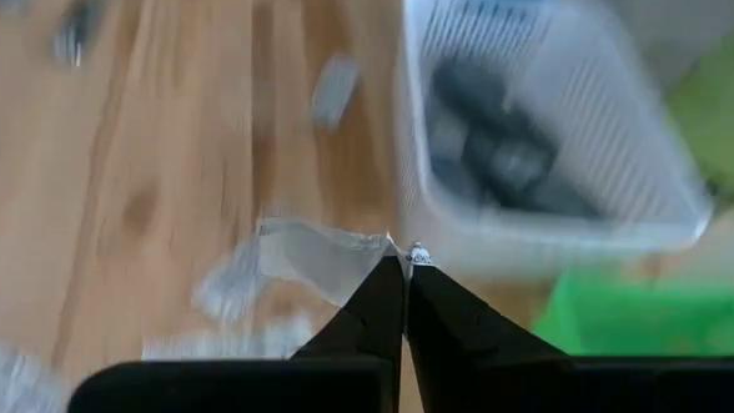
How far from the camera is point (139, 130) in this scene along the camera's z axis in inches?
10.53

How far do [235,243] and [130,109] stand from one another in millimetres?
128

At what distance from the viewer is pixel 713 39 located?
0.308 meters

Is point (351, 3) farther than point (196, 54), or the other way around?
point (351, 3)

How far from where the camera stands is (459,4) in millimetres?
281

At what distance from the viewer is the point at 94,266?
0.218m

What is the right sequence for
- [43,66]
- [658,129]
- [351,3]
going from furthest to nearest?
1. [351,3]
2. [43,66]
3. [658,129]

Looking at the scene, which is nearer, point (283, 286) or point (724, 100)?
point (283, 286)

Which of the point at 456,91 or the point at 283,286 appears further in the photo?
the point at 456,91

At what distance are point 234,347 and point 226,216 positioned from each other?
0.079 meters

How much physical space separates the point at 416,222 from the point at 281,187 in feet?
0.331

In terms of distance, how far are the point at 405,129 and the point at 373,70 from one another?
0.127m

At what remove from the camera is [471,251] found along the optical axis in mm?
205

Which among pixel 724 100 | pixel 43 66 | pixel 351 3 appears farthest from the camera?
pixel 351 3

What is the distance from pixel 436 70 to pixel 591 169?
5.09 inches

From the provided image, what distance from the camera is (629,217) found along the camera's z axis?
0.238 metres

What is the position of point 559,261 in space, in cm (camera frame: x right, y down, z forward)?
(10.2, 2.9, 21.4)

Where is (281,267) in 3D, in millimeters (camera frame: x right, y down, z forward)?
(-49, 35, 234)

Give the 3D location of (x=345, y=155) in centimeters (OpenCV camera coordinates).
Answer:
(-1.6, -3.7, 28.9)

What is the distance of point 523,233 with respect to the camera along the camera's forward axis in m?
0.181

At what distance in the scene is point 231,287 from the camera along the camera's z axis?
0.222 m

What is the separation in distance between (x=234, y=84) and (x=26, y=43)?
14.9cm

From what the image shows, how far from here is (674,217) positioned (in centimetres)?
21.0
